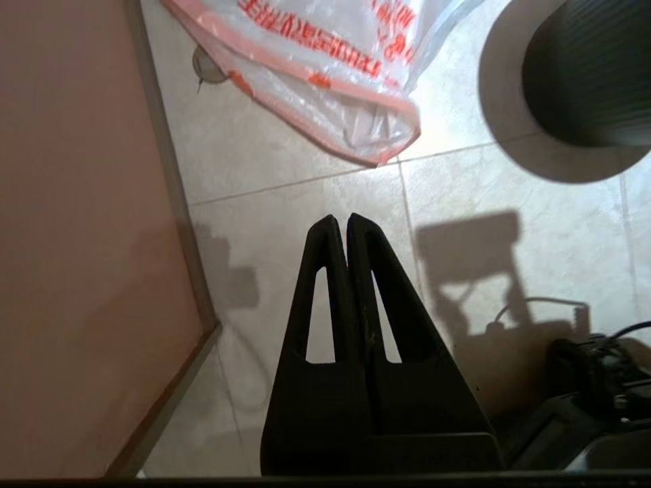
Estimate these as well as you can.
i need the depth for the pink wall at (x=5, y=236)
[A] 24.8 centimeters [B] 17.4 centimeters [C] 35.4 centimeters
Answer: [A]
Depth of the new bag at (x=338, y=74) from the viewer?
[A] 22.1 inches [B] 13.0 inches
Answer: [A]
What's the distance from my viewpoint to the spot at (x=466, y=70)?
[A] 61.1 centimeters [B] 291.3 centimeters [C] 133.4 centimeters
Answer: [A]
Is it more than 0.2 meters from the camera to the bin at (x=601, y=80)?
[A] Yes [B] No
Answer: [A]
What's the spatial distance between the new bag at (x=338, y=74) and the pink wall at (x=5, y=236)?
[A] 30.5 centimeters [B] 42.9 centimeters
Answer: [B]
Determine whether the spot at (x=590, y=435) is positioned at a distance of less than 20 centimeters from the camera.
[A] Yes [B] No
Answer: [B]
